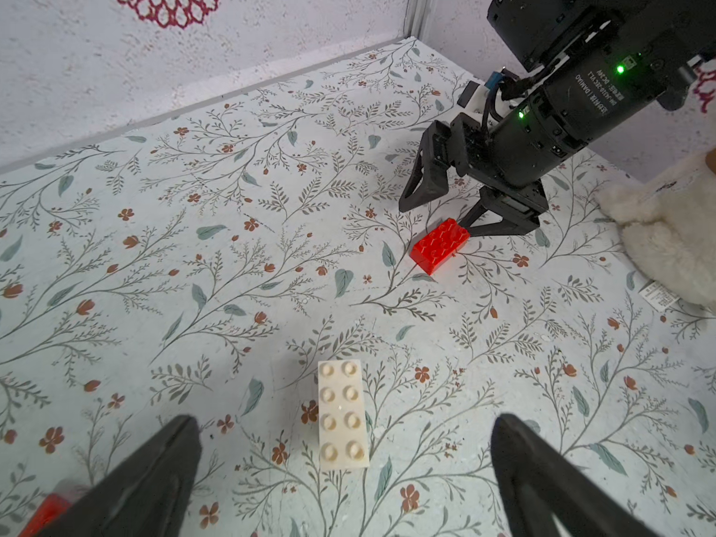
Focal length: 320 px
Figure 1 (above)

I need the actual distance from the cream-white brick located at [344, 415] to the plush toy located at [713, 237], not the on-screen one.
approx. 40.8 centimetres
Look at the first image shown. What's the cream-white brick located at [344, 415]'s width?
approx. 3.1 centimetres
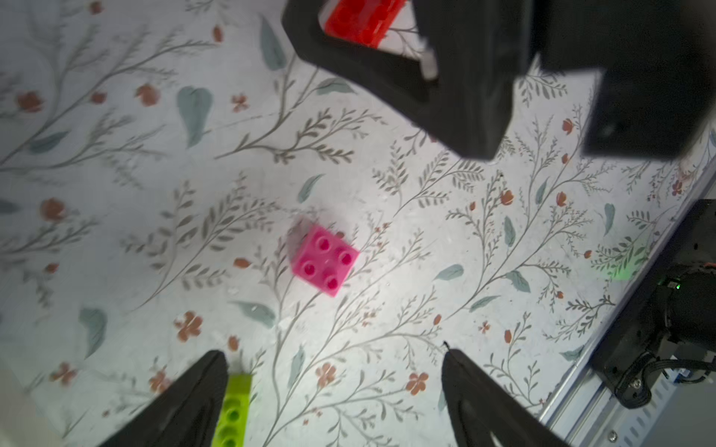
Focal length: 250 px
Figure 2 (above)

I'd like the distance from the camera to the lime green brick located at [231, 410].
approx. 14.1 centimetres
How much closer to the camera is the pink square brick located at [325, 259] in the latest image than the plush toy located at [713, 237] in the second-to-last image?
16.9 centimetres
